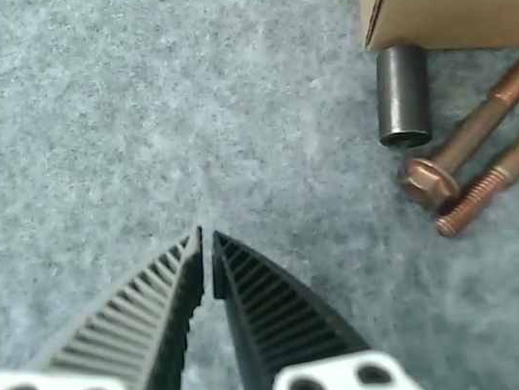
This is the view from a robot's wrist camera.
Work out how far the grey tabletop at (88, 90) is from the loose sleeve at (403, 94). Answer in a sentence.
That's roughly 12.4 cm.
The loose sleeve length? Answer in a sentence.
It measures roughly 3.6 cm.
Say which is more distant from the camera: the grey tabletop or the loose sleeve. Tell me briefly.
Farther: the grey tabletop
